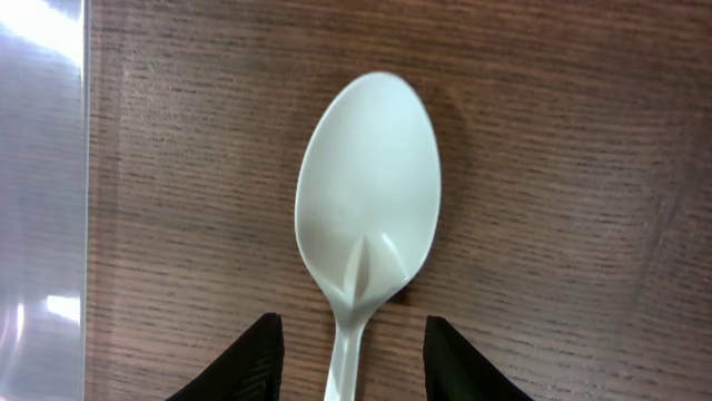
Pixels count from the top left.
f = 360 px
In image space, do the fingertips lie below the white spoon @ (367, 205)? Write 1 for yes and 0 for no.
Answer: 1
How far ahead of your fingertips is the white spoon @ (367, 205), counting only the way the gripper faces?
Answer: 13 millimeters
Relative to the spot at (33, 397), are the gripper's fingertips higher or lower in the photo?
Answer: higher
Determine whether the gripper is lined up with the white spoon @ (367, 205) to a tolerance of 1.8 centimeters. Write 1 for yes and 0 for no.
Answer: 0
